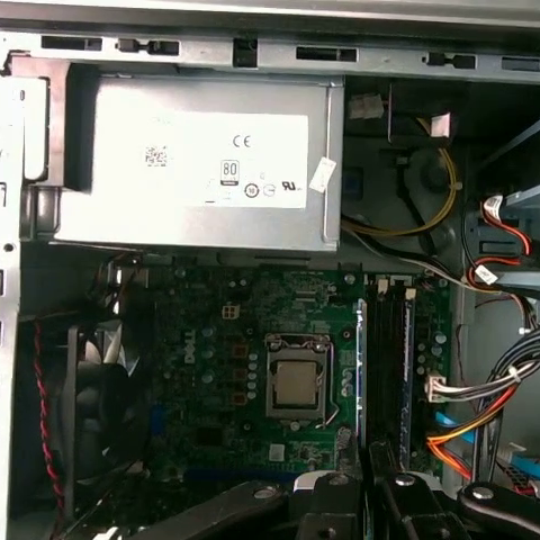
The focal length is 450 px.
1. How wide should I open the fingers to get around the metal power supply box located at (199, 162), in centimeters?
It's about 7.7 centimeters across.
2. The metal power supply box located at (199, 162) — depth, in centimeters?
Approximately 20.4 centimeters.
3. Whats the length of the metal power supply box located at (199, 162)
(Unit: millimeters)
Roughly 118 millimeters at its longest.
